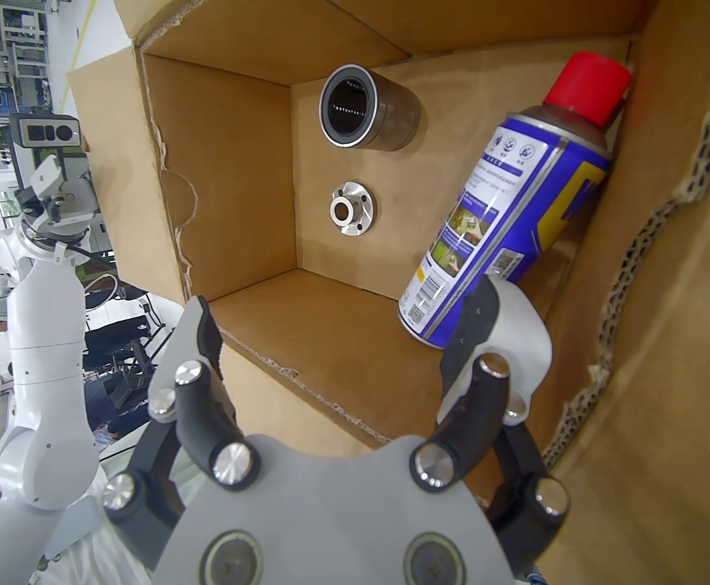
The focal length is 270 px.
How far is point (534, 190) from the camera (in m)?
0.134
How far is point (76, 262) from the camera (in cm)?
34.2
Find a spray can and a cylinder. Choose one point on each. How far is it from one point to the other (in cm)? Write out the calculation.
Spray can: pixel (546, 159), depth ≈ 12.6 cm
Cylinder: pixel (383, 124), depth ≈ 18.3 cm
Difference across the image ≈ 8.9 cm
Depth difference = 18.3 − 12.6 = 5.7 cm
Total distance = √(difference across the image² + depth difference²) = √(8.9² + 5.7²) = 10.6 cm
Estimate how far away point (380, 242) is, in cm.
27.4
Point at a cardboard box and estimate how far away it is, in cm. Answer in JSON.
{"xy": [215, 169], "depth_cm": 23.8}
